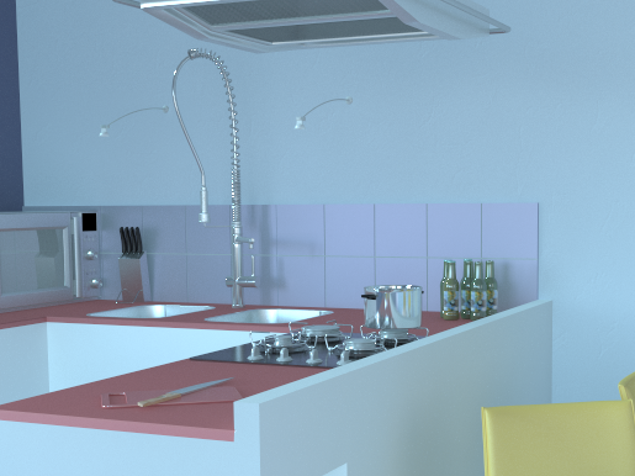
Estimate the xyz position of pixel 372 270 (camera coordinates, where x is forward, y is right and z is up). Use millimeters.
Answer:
(3852, 196, -116)

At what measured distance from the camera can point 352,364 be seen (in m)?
2.24

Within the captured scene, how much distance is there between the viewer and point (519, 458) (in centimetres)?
225

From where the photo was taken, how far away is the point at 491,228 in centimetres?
365

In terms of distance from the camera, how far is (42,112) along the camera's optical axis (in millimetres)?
4489

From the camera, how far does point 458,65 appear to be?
12.1 feet

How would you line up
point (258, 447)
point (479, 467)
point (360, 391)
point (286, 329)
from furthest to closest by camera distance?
point (286, 329)
point (479, 467)
point (360, 391)
point (258, 447)

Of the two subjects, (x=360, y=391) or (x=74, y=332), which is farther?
(x=74, y=332)

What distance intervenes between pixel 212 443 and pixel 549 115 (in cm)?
209

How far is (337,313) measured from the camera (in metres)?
3.72

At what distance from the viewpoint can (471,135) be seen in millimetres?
3690

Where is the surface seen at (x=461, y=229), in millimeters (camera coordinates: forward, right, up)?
(3700, 490, 27)

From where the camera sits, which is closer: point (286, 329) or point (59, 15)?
point (286, 329)

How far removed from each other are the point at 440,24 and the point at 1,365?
185 cm

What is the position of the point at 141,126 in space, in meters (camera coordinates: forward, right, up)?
(4.28, -0.68, 0.43)

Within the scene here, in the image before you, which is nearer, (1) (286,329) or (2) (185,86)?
(1) (286,329)

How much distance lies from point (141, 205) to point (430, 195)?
120cm

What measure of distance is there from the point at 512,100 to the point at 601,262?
0.61 m

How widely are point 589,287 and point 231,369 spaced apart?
149 centimetres

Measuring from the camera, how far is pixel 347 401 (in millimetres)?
2135

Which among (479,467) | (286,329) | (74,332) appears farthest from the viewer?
(74,332)

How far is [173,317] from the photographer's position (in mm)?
3674

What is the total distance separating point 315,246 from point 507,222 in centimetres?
72
